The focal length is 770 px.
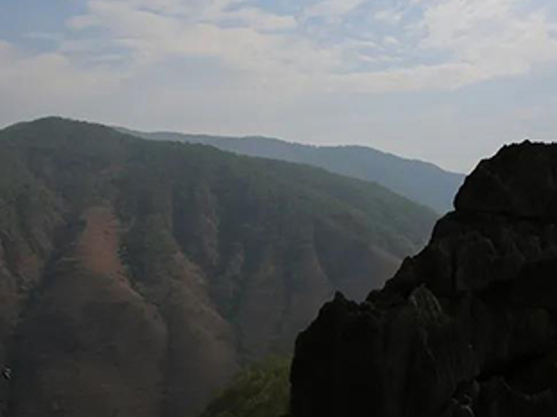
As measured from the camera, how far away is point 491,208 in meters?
26.0

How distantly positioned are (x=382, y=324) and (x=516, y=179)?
995 centimetres

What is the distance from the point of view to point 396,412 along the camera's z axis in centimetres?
1833

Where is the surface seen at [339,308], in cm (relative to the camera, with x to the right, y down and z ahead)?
(162, 264, 1998)

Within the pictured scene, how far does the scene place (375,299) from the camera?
2152 cm

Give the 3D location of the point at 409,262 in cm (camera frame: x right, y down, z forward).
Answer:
(419, 172, 2418)

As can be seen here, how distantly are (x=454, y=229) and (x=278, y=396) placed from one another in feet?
118

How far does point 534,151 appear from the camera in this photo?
2634 centimetres

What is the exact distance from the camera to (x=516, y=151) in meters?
26.6

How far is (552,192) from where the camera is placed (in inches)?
1025

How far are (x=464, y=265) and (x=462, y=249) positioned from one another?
0.58 meters

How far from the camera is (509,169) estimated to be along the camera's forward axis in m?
26.5

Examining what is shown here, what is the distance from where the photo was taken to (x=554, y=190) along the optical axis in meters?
26.1

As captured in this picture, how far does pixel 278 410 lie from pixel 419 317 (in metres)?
35.1

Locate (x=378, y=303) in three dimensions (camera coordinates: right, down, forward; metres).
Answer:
(2.82, 2.65, 21.19)

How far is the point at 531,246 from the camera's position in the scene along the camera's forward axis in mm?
24103

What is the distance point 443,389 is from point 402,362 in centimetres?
129
